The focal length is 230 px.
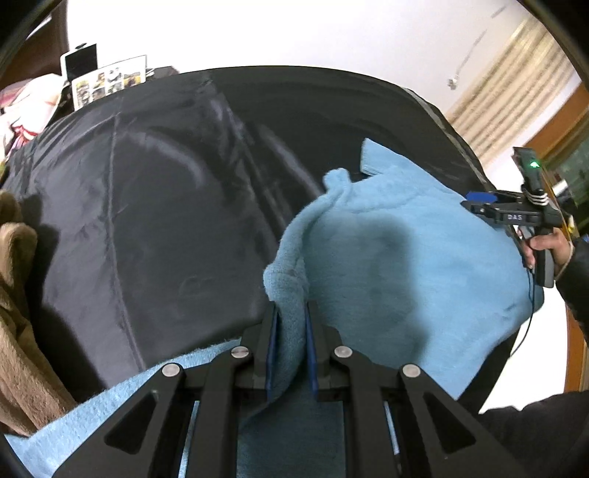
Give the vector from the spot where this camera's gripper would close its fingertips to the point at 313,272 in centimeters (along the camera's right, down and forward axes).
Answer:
(1.6, -2.0, 2.8)

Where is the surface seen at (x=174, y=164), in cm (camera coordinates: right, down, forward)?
(-11.6, -8.5, 19.3)

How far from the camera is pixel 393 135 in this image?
309 millimetres

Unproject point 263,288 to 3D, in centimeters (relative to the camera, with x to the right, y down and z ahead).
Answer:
(-2.2, 2.8, 17.2)

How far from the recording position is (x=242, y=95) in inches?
10.15

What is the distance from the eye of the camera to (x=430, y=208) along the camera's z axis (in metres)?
0.224

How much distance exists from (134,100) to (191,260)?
0.273 metres

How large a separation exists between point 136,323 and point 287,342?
0.393 ft

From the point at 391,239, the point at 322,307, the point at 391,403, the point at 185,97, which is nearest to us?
the point at 391,403

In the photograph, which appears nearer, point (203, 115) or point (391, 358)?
point (391, 358)

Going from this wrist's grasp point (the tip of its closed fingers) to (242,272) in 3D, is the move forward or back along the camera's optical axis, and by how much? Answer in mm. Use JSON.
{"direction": "forward", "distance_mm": 42}

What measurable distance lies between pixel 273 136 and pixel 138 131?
0.166 m

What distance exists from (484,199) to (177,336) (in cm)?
37.3

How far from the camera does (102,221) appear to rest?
0.153 m

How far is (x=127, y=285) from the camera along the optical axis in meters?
0.143

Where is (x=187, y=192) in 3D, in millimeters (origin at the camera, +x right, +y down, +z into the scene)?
(-95, -53, 186)

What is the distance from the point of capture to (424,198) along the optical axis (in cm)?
23.0

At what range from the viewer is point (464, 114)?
0.724 meters

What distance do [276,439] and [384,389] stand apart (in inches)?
3.68

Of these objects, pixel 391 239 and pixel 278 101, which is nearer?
pixel 391 239

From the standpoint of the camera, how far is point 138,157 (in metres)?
0.184

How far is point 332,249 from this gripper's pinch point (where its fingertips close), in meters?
0.062

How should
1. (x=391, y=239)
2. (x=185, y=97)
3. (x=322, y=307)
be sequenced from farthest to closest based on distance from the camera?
(x=185, y=97) > (x=391, y=239) > (x=322, y=307)

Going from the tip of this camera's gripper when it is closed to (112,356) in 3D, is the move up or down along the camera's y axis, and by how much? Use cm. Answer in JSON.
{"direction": "down", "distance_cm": 4.6}

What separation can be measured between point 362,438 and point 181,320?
0.477ft

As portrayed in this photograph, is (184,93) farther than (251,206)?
Yes

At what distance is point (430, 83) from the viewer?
0.686 metres
